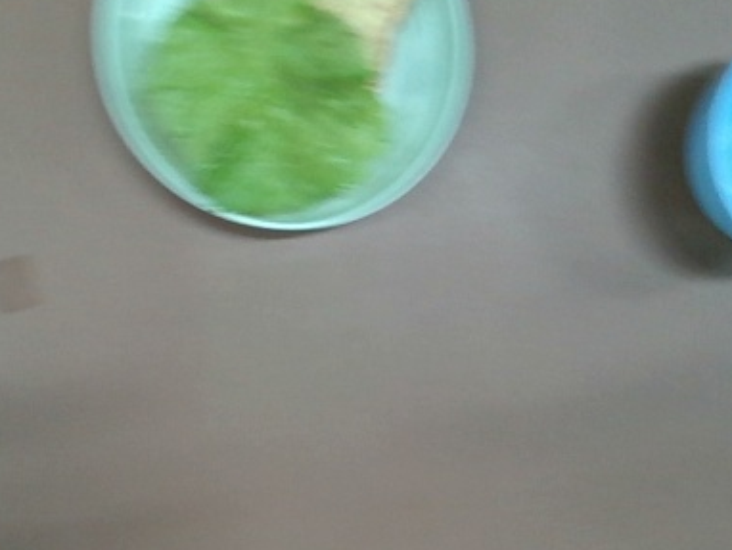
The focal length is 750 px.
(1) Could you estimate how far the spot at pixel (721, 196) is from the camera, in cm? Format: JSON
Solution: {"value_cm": 45.4}
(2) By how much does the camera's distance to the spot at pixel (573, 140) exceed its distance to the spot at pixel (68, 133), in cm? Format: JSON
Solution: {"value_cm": 7.3}
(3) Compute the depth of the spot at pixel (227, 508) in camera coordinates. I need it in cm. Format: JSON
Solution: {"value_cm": 42.2}
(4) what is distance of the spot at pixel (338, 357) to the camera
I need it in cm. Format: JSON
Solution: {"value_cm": 44.0}
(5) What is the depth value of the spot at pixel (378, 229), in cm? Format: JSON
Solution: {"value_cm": 44.7}
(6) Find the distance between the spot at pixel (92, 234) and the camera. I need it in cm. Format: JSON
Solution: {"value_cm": 40.7}
